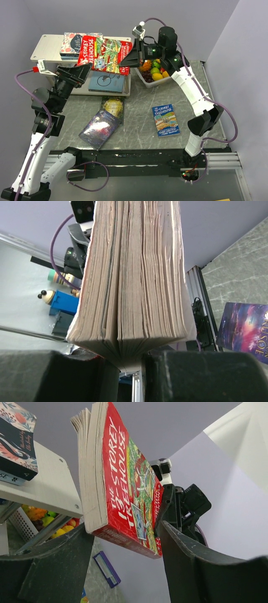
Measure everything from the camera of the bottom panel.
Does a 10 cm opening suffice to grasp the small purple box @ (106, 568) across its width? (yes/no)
Yes
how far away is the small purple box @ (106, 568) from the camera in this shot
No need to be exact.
Approximately 84 cm
